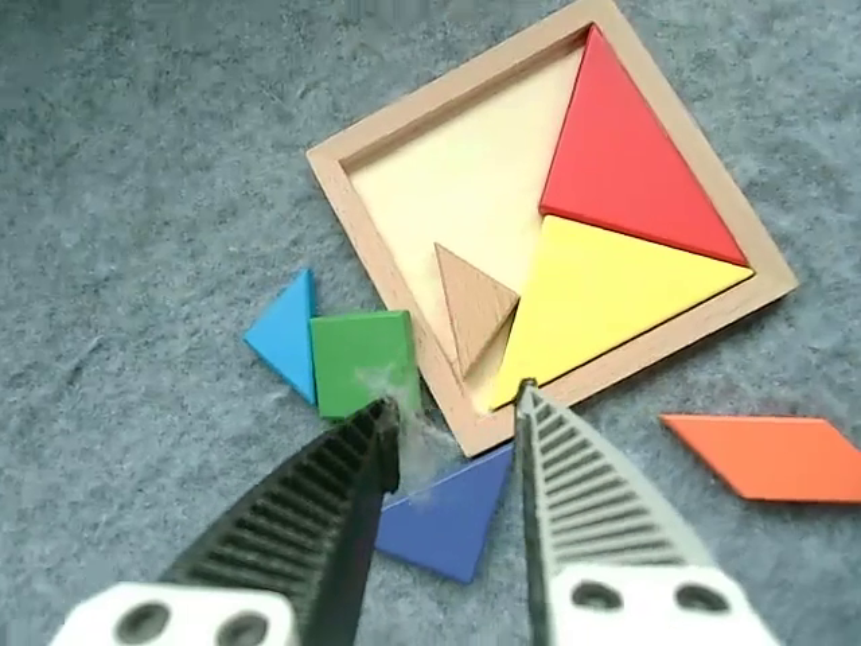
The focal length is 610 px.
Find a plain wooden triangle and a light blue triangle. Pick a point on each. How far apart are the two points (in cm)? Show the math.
Plain wooden triangle: pixel (479, 302), depth ~ 20.2 cm
Light blue triangle: pixel (279, 337), depth ~ 20.8 cm
Gap in the image plane ~ 6.9 cm
Depth gap = 20.8 - 20.2 = 0.6 cm
Distance = sqrt(gap in the image plane**2 + depth gap**2) = sqrt(6.9**2 + 0.6**2) = 6.9 cm
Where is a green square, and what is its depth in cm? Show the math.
Position in the image: (363, 350)
Opposite edges: (315, 369), (415, 359)
Size in the image = sqrt((415 - 315)**2 + (369 - 359)**2) = 100 px
True size ~ 3.5 cm
Distance = focal length * true size / size in the image = 610 * 3.5 / 100 = 21.4 cm
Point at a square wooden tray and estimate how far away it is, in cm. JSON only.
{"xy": [450, 162], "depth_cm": 21.6}
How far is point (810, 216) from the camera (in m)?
0.202
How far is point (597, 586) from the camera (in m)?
0.072
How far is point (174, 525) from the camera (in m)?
0.213
